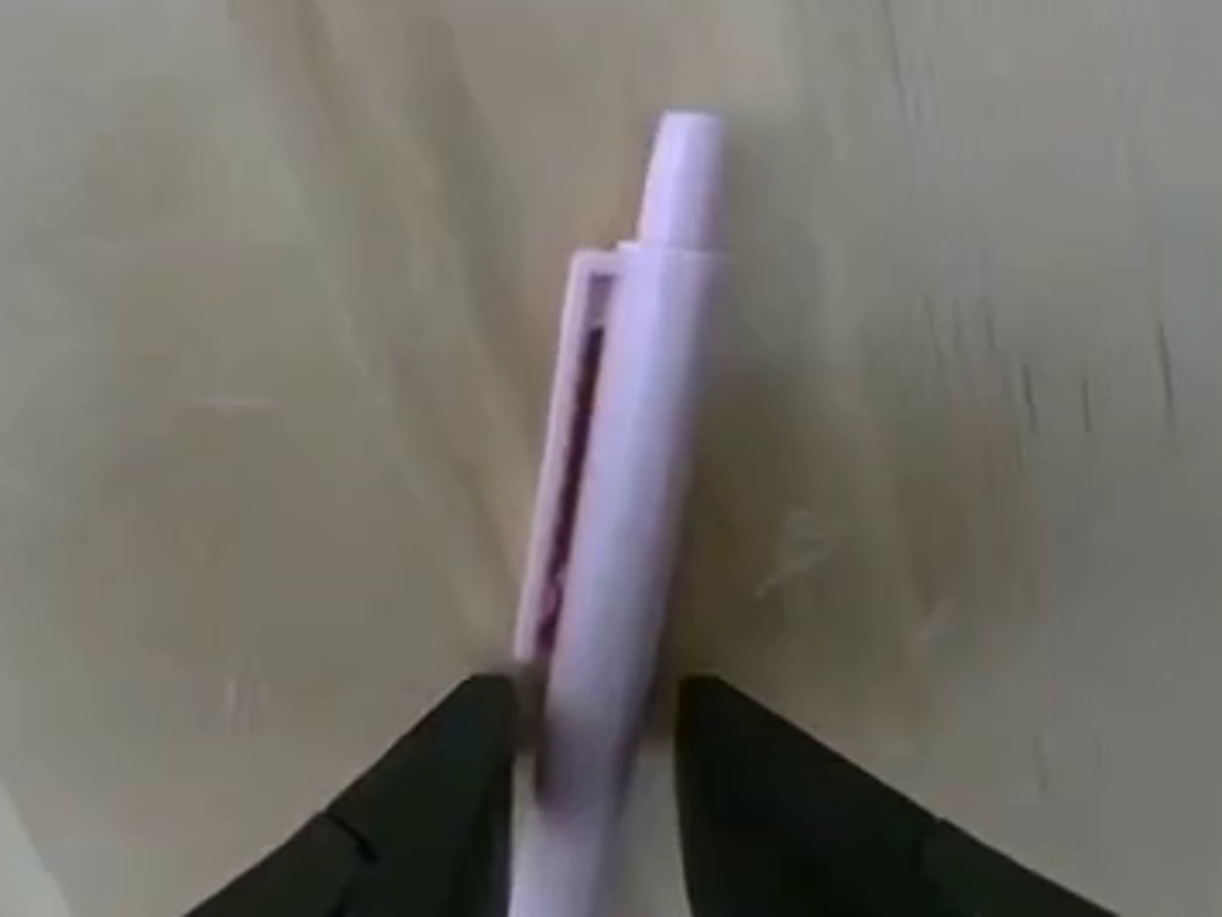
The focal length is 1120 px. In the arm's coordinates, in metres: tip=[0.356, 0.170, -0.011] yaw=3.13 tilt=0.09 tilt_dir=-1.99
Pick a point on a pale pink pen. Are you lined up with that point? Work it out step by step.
Pale pink pen: at (602, 496)
Going straight down, the gripper lands at: (611, 733)
Error right in the image ≈ -0.002 m
Error up in the image ≈ 0.026 m
Image right, in the arm's axes = (cos(yaw), sin(yaw)) = (cos(3.13), sin(3.13)) = (-1.000, 0.012)
Image up, in the arm's axes = (-sin(yaw), cos(yaw)) = (-0.012, -1.000)
Move = error right × image right + error up × image up = -0.002 × (-1.000, 0.012) + 0.026 × (-0.012, -1.000) = (0.002, -0.026) m
New position = tip + move = (0.356, 0.170) + (0.002, -0.026) = (0.358, 0.144) m
Distance to move = √(0.002² + (-0.026)²) = 0.026 m
Lined up (within 0.02 m)? 0.026 ≥ 0.02, so no
